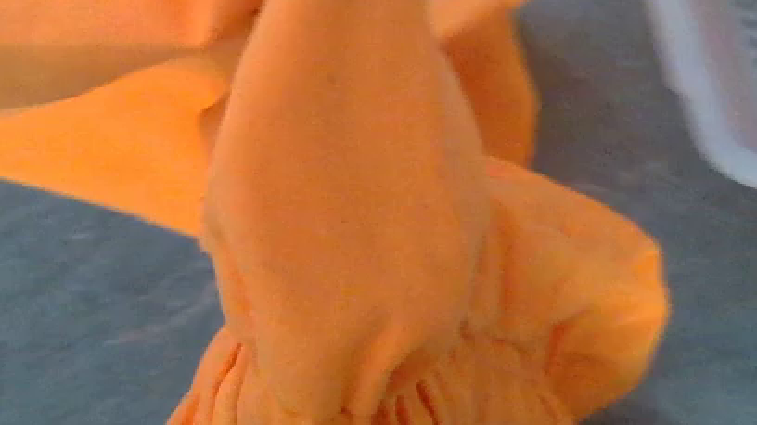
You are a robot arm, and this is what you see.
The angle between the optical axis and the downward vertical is 36 deg.
